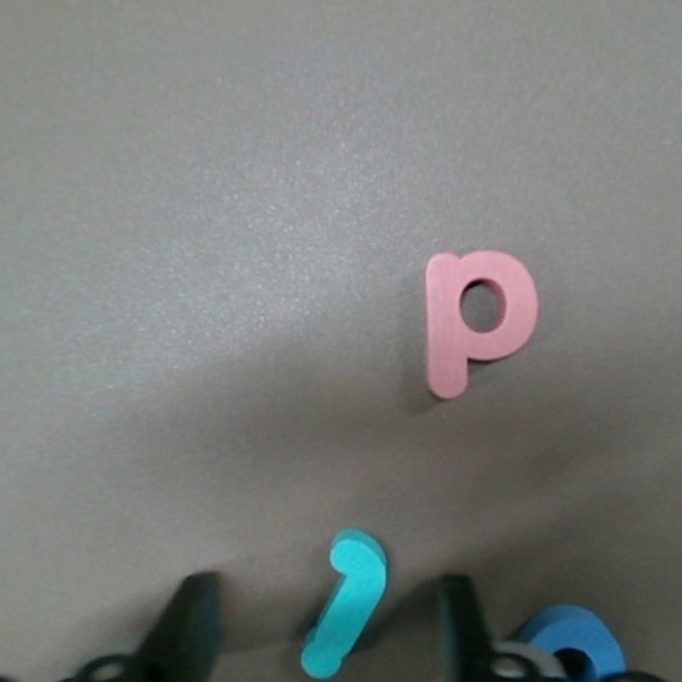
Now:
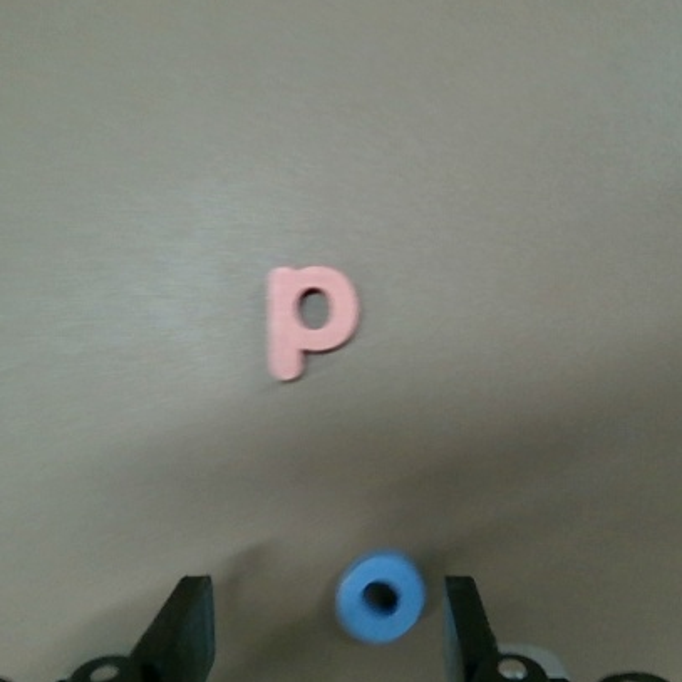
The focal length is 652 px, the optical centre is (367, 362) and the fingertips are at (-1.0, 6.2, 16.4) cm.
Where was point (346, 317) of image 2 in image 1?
[521, 316]
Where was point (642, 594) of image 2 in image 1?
out of view
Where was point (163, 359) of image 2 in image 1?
[290, 372]
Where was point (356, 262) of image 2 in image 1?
[533, 244]
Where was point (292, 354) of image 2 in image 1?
[455, 365]
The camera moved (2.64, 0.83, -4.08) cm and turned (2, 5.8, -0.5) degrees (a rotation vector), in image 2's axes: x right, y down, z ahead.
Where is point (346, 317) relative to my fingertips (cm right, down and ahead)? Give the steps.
In image 1: (521, 316)
Lens distortion: small
Corrected for the turn = (521, 316) rotated by (-2, -5.8, 0.5) degrees = (453, 341)
Shift in x = 453 - 346 = 107 px
Pixels from centre = 453 - 367 = 86 px
Depth = (focal length * move right - pixels from centre * move ahead) / shift = (652 * 2.64 - 86 * (-4.08)) / 107 = (1721.28 - (-350.88)) / 107 = 2072.16 / 107 = 19.4 cm
Right of the camera = (x - centre x) * depth / focal length = (346 - 367) * 19.4 / 652 = -0.6 cm
Down from the camera = (y - centre y) * depth / focal length = (317 - 362) * 19.4 / 652 = -1.3 cm
Offset = (right, down, depth) - fingertips = (-0.6, -1.3, 19.4) - (-1.0, 6.2, 16.4) = (0.4, -7.5, 3.0) cm
Would closing now pinch that exact spot? no
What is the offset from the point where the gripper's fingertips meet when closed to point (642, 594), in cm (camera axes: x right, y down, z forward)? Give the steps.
In image 1: out of view, so can't triangulate
Depth ≈ 20.3 cm
Right of the camera ≈ 8.7 cm
Down from the camera ≈ 7.3 cm
Offset = (right, down, depth) - fingertips = (8.7, 7.3, 20.3) - (-1.0, 6.2, 16.4) = (9.7, 1.1, 3.9) cm
Would closing now pinch that exact spot? no
